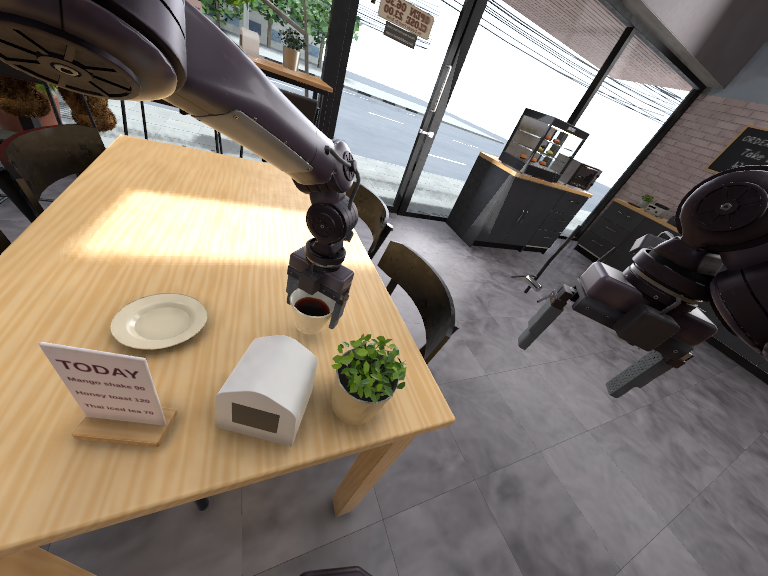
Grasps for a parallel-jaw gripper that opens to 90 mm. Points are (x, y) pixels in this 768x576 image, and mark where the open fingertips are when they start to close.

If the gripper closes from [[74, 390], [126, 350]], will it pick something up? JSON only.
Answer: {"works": true}

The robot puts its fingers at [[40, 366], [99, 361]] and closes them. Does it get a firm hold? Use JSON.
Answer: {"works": false, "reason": "finger_hits_object"}

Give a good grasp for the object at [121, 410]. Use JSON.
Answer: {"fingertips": [[49, 382], [89, 347]]}

